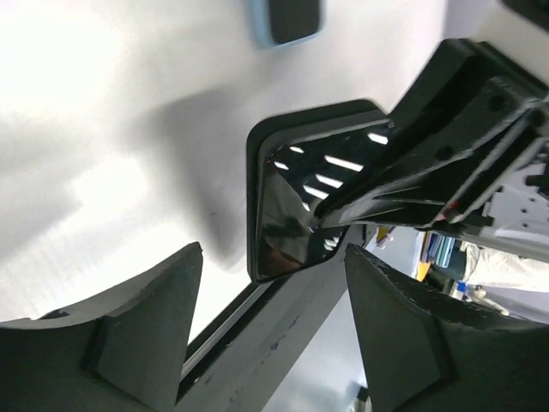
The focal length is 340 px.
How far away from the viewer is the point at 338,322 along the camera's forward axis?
50.7 centimetres

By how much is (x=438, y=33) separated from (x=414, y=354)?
665 mm

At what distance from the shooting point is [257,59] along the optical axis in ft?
0.756

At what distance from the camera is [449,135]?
7.02 inches

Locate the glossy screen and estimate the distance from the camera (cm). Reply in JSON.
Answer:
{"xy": [296, 202], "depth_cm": 18.8}

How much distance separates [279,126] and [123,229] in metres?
0.101

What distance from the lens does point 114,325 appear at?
0.069 m

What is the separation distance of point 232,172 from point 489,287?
9.230 feet

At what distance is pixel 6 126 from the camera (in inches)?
5.02

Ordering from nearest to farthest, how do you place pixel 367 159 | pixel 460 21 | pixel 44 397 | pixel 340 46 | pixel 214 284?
pixel 44 397, pixel 367 159, pixel 214 284, pixel 340 46, pixel 460 21

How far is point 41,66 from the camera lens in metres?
0.132

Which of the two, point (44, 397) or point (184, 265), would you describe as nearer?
point (44, 397)

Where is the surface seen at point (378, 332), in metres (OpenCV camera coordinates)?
(0.031, 0.036, 0.100)

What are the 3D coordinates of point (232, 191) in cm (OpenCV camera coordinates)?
(-3.2, -1.4, 24.4)

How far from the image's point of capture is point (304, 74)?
28.1 cm

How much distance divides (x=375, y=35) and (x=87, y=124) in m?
0.336

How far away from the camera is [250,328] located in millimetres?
309

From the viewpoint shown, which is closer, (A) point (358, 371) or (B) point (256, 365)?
(B) point (256, 365)
